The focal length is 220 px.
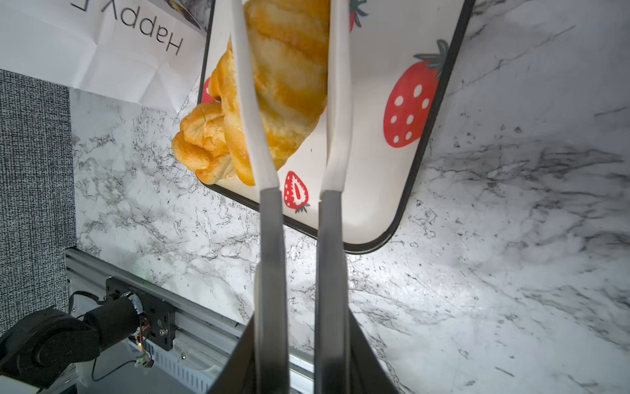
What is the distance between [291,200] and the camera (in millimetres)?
247

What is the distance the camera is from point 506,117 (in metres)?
0.165

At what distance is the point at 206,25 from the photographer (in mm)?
294

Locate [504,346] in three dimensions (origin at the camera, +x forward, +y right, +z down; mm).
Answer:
(174, 156, 114)

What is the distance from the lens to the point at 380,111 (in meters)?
0.201

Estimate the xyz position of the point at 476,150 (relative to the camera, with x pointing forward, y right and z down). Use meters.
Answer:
(0.174, 0.134, -0.030)

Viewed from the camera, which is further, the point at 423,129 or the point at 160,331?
the point at 160,331

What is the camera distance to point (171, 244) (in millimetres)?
354

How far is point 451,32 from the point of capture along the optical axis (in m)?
0.169

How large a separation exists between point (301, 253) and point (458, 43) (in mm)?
223

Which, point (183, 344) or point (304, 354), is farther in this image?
point (183, 344)

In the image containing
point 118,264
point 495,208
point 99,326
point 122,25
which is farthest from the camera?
point 118,264

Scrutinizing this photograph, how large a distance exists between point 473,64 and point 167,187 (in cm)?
40.3

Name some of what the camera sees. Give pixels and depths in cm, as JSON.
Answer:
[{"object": "croissant", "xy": [289, 78], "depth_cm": 10.1}]

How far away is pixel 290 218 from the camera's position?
238 mm

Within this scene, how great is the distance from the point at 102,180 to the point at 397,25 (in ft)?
1.830

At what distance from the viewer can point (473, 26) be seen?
0.170m

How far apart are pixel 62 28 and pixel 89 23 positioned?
1.9 centimetres
